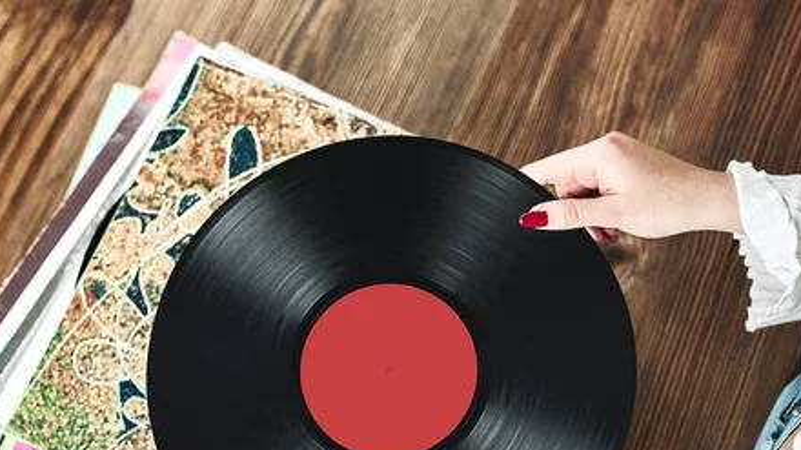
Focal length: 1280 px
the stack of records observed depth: 88.1 cm
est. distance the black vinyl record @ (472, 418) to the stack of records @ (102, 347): 26.6 cm
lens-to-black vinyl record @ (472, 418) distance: 79.8 cm
